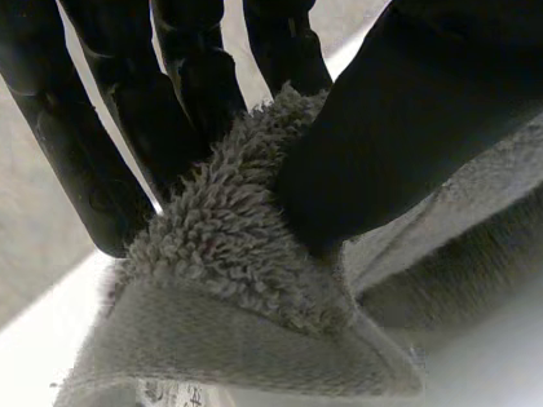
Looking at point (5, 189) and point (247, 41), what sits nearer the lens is point (5, 189).
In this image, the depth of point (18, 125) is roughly 61.4cm.
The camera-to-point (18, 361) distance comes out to 53.2cm.
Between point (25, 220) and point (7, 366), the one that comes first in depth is point (7, 366).
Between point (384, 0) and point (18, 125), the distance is 62.6cm.
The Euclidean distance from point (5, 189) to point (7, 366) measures 21.2cm.
